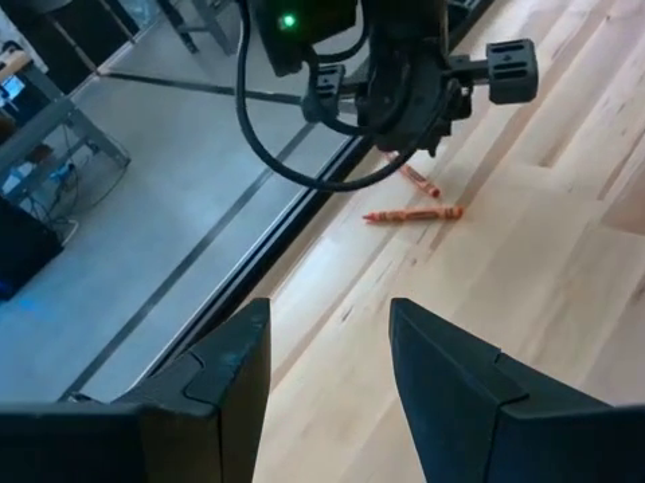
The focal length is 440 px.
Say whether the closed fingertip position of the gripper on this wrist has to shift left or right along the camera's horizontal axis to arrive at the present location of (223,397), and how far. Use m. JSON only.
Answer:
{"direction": "left", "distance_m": 0.017}

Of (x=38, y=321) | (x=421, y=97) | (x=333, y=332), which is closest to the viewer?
(x=421, y=97)

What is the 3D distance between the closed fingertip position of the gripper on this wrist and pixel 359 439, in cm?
22.8

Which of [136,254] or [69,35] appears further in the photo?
[69,35]

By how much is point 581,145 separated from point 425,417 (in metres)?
0.38

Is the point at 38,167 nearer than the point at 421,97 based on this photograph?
No

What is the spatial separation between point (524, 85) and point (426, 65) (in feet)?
0.25

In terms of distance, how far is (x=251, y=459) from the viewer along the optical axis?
0.08 meters

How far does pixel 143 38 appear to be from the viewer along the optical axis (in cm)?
475.4

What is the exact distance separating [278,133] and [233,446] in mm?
2380

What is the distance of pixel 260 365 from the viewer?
0.08 meters

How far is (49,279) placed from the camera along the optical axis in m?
2.40

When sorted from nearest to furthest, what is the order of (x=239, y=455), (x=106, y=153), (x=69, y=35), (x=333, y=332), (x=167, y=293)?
(x=239, y=455) < (x=333, y=332) < (x=167, y=293) < (x=106, y=153) < (x=69, y=35)

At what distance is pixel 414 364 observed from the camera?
0.09m

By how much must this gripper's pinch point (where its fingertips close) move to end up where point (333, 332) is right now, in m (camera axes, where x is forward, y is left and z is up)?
(0.256, -0.006, -0.056)

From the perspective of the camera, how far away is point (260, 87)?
2776mm

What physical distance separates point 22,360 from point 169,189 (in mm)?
1154

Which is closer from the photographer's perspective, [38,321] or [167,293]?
[167,293]

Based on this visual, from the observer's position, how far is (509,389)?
0.06 metres

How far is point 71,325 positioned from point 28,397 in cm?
36.3

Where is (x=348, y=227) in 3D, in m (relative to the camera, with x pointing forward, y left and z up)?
(0.434, -0.025, 0.014)

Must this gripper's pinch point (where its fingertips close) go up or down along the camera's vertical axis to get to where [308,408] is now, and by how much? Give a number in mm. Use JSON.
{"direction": "down", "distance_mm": 108}

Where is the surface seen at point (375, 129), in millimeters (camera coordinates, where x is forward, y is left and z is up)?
(321, -38, 82)

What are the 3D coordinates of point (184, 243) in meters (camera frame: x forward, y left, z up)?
(2.093, 0.675, -0.010)

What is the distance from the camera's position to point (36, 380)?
1907 millimetres

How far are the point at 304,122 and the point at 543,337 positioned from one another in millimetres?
2138

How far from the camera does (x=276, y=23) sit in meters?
0.27
